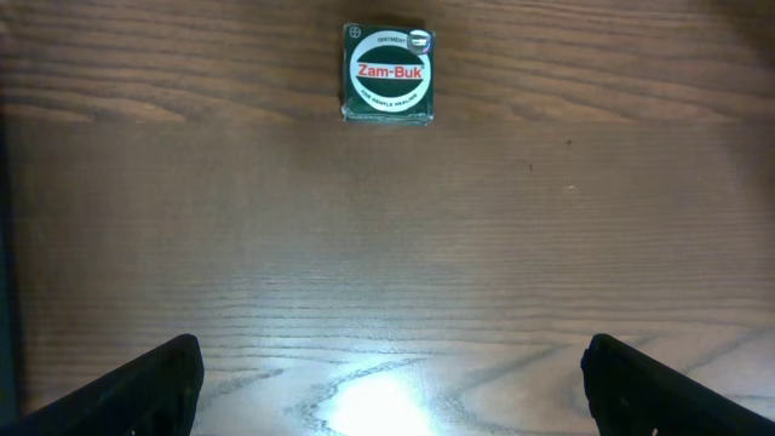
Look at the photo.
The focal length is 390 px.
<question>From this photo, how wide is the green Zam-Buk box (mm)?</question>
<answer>roughly 60 mm</answer>
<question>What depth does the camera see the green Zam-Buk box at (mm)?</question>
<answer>roughly 269 mm</answer>
